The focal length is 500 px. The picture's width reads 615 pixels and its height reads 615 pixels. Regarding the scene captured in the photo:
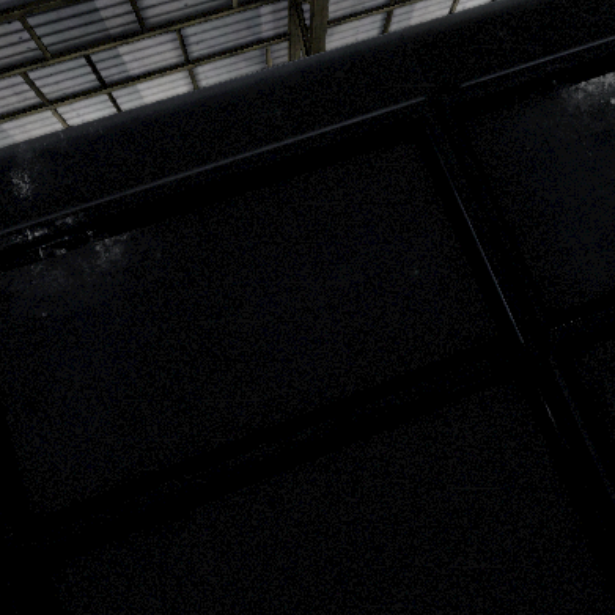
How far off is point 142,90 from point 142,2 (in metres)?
1.91

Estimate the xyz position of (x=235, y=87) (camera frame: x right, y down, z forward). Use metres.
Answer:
(-0.28, -0.88, 1.99)

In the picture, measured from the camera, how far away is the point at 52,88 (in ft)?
26.7

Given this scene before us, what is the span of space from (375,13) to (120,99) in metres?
4.80

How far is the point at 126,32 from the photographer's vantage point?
7.55 meters

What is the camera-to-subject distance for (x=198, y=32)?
8.04m

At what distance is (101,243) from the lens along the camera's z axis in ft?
6.31

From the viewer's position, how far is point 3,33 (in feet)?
22.6

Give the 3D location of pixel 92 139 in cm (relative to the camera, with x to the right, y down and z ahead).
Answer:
(-81, -65, 193)

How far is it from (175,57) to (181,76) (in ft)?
1.65

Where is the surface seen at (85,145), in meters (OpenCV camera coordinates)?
(-0.84, -0.62, 1.93)

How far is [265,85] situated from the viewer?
1995 mm

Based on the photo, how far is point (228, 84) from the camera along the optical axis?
78.4 inches

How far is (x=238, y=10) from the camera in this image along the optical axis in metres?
7.78

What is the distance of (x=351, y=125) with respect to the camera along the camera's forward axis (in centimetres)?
199
